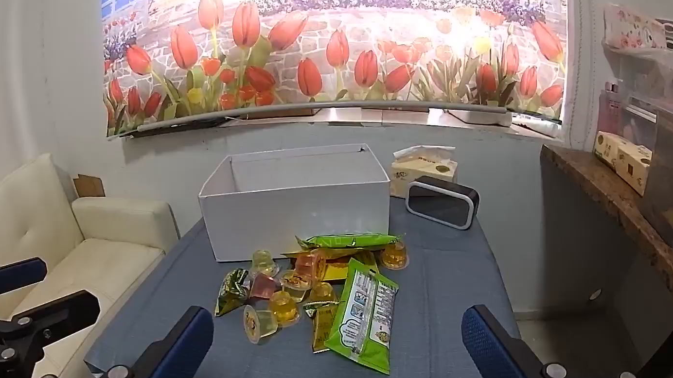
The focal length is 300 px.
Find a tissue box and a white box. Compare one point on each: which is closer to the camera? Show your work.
Tissue box: at (403, 170), depth ≈ 60.2 cm
White box: at (260, 199), depth ≈ 41.9 cm
Depths: 41.9 < 60.2
Closer to the camera: white box
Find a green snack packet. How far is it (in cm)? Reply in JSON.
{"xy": [233, 293], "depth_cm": 37.3}
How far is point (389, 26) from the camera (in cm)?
60.1
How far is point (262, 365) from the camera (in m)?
0.306
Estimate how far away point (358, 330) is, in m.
0.310
